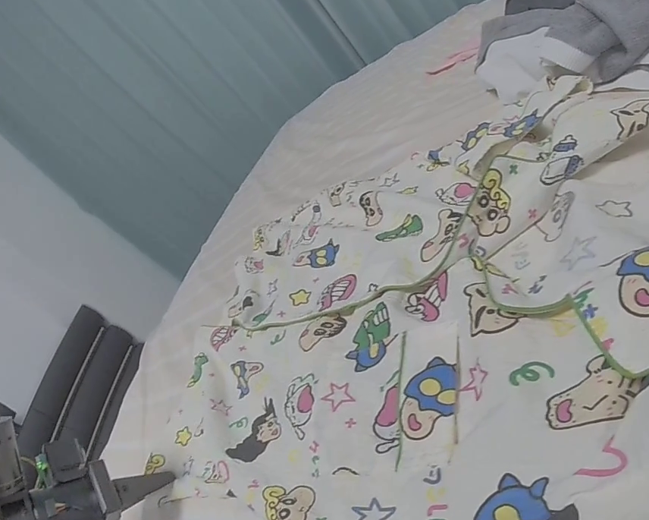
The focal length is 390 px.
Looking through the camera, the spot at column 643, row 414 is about 4.2 in away.
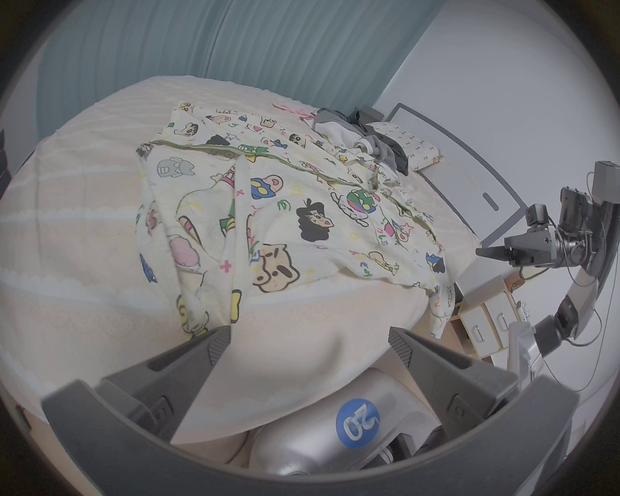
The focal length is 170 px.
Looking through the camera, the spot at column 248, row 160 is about 8.0 in away.
